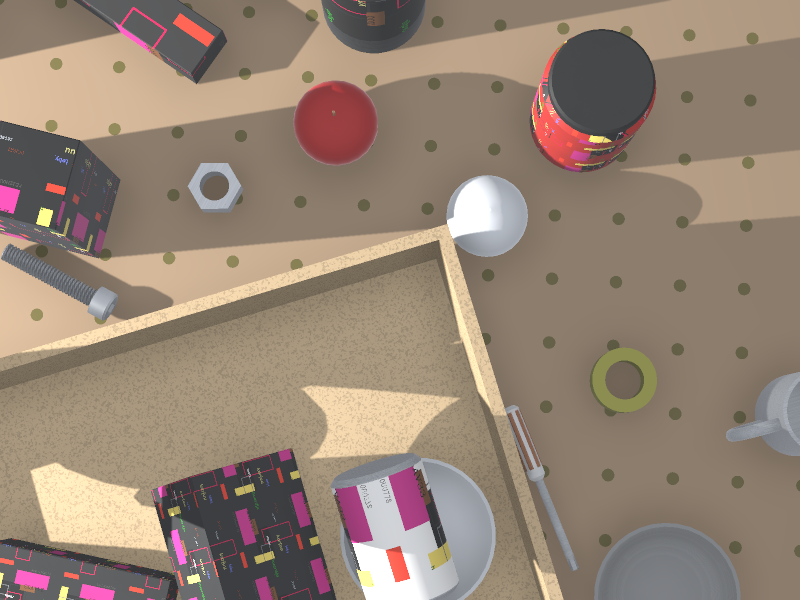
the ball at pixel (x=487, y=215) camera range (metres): 1.28
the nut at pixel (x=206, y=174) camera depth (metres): 1.34
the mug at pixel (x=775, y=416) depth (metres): 1.26
